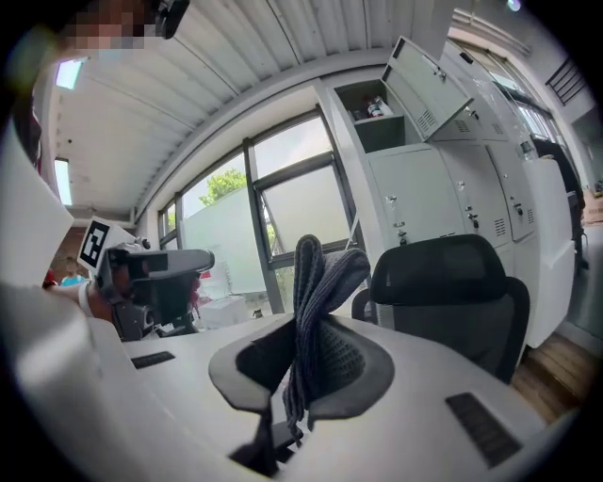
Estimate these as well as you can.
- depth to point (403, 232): 0.414 metres
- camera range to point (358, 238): 1.122 metres
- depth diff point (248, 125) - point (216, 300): 0.276 metres
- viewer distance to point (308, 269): 0.102 metres
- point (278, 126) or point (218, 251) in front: point (218, 251)
